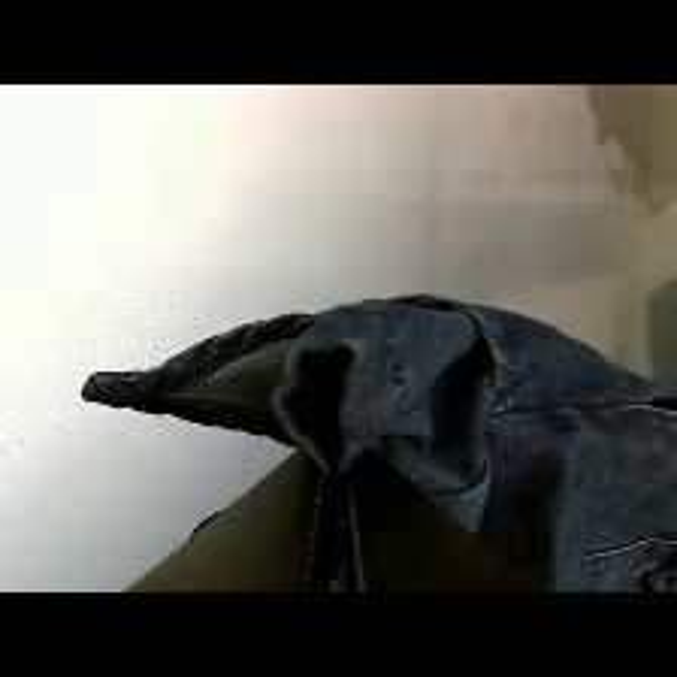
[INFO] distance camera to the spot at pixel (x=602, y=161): 38 cm
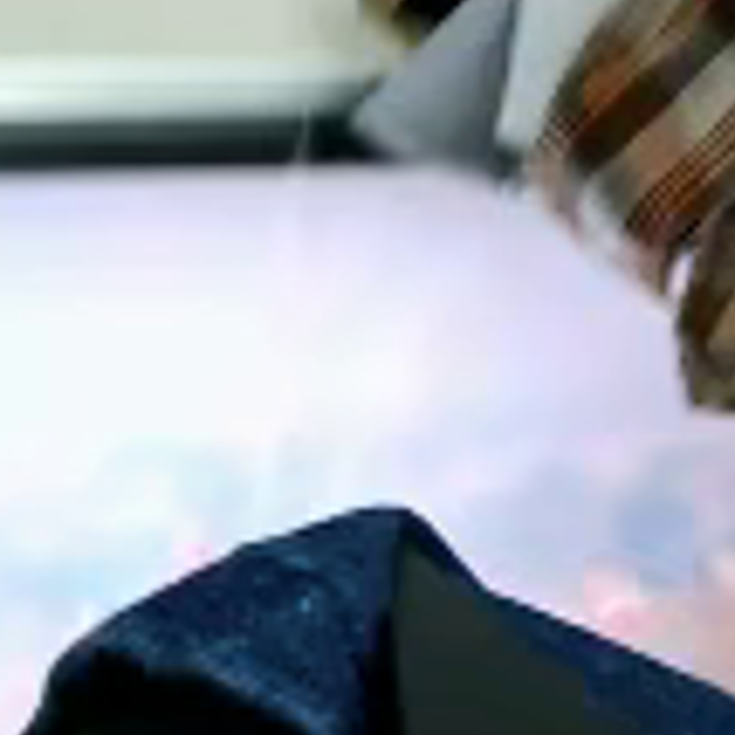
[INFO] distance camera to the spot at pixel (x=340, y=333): 100 cm
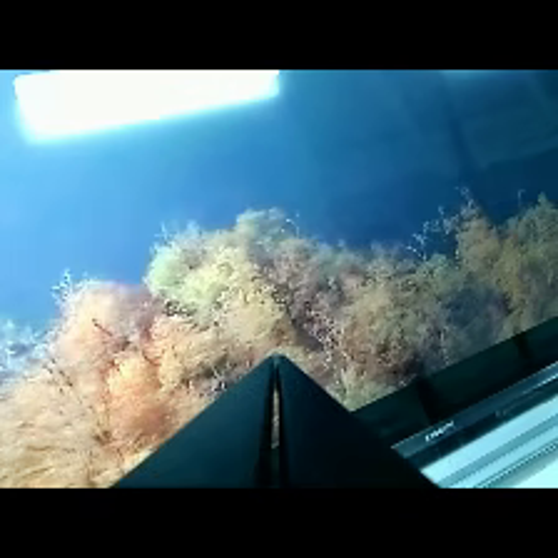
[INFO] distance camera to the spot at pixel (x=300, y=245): 41 cm
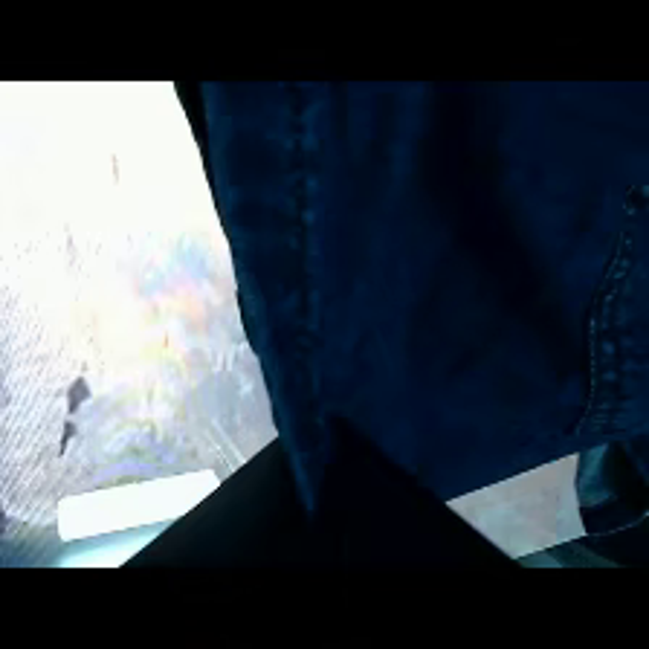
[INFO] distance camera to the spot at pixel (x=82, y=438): 19 cm
